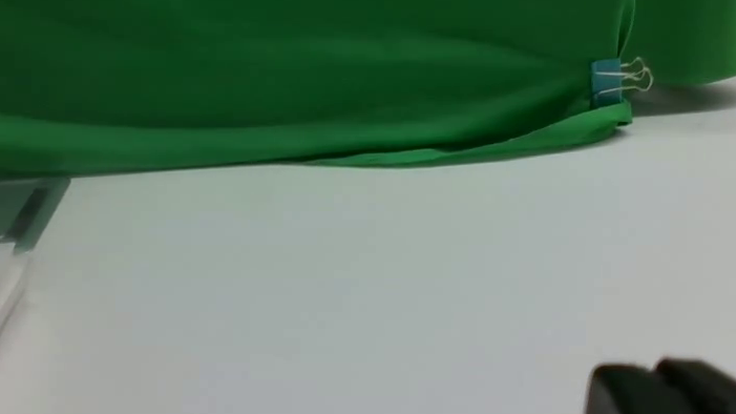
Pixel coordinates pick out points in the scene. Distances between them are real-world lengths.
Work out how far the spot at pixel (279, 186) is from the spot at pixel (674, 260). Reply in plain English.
It's about 23.4 cm.

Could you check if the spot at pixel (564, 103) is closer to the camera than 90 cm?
yes

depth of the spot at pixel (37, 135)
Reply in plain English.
60.9 cm.

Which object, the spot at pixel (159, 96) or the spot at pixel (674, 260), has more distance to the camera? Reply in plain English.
The more distant is the spot at pixel (159, 96).

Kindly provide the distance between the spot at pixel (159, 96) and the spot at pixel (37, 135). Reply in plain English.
I get 8.4 cm.

